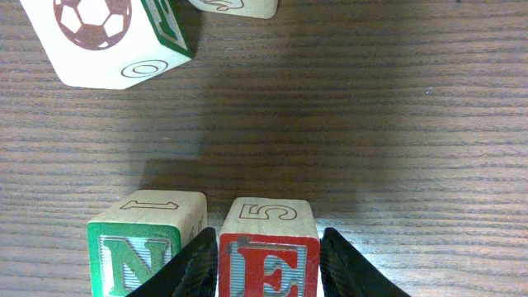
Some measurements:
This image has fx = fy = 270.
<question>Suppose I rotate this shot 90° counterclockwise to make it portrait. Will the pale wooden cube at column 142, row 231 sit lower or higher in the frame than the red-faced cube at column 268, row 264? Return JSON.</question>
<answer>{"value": "lower"}</answer>
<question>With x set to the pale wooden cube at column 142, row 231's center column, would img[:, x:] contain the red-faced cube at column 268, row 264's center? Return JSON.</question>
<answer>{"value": "yes"}</answer>
